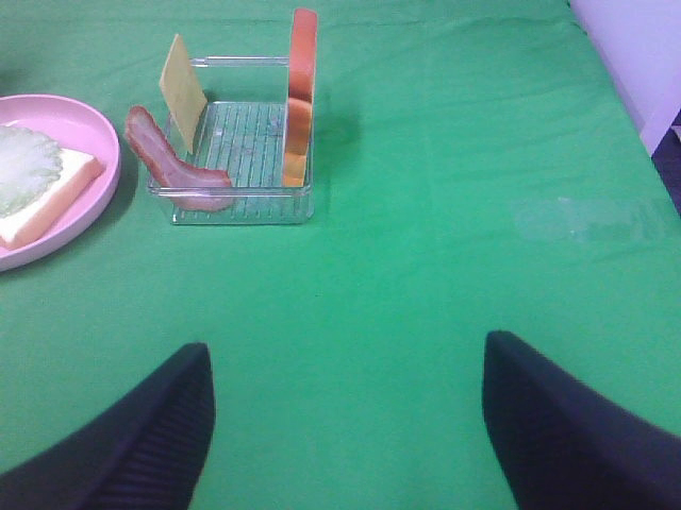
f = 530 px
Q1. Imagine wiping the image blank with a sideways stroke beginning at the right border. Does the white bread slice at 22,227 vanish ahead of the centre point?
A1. No

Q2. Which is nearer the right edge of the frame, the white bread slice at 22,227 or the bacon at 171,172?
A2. The bacon

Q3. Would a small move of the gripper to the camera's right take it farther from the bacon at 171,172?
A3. Yes

